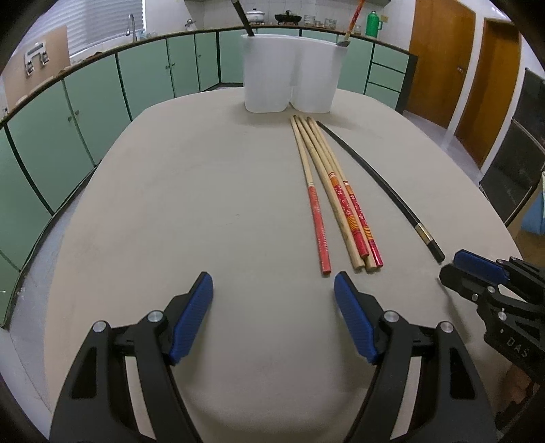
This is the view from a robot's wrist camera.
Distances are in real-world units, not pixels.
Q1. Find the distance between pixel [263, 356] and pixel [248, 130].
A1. 0.239 m.

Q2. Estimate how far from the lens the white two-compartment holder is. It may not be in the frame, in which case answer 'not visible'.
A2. 0.257 m.

